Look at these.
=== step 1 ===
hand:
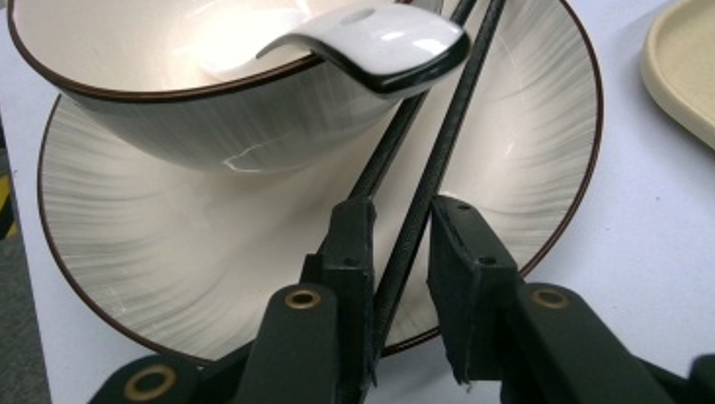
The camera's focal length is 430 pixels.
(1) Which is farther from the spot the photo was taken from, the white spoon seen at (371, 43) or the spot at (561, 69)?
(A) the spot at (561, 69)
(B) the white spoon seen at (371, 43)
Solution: A
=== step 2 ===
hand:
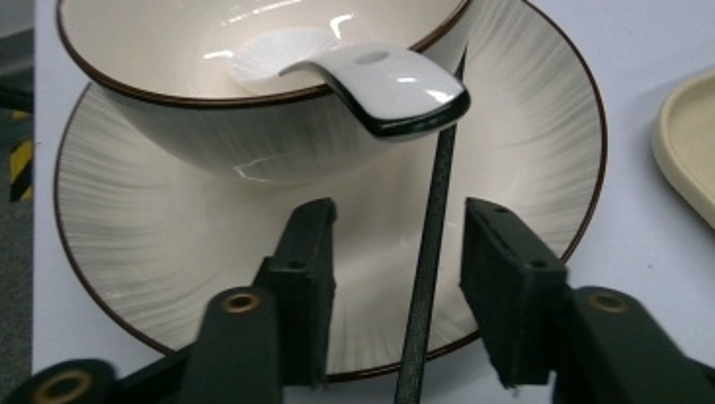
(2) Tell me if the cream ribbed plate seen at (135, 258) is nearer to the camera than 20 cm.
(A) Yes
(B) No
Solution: A
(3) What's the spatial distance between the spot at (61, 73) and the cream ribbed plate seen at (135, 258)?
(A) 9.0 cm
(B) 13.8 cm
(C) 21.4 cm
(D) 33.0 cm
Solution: B
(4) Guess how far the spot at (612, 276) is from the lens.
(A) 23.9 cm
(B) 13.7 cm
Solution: B
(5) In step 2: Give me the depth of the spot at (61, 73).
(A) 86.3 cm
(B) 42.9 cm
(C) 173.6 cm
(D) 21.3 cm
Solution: D
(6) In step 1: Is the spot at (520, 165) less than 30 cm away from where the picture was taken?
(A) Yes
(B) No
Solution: A
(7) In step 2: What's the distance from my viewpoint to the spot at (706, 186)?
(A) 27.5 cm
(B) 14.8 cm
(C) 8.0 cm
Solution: B
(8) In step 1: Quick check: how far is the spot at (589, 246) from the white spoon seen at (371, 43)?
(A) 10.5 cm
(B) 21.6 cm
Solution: A
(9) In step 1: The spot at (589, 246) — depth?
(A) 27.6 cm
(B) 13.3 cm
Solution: B
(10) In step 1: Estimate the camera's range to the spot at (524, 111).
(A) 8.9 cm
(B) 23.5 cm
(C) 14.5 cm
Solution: C
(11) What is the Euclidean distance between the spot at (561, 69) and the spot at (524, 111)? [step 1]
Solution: 1.7 cm
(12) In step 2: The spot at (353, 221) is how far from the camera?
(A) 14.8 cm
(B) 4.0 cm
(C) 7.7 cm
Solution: A
